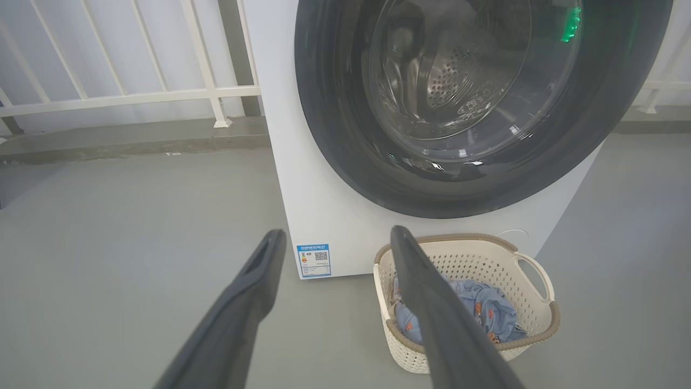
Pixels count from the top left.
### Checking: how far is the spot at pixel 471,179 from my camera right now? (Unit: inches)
16.8in

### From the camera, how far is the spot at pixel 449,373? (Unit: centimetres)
6.0cm

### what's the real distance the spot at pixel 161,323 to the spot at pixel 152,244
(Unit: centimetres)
26.3cm

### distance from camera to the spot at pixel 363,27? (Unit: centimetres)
31.7cm

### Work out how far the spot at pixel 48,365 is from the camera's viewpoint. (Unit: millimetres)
466mm

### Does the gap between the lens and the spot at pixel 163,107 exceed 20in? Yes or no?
yes

